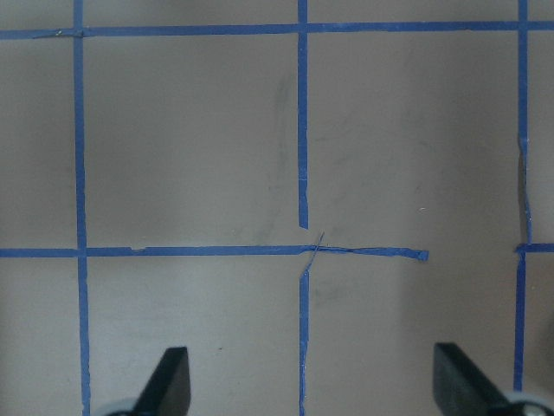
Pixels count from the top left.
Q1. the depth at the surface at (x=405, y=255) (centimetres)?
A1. 43.7 centimetres

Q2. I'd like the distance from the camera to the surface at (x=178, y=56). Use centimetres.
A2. 42.9 centimetres

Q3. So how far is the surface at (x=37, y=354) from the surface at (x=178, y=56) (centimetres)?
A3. 36.2 centimetres

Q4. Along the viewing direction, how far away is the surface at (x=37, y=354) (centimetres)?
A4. 44.5 centimetres

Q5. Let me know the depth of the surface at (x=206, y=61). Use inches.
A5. 16.9 inches

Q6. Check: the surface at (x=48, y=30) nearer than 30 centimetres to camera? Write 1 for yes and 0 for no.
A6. 0

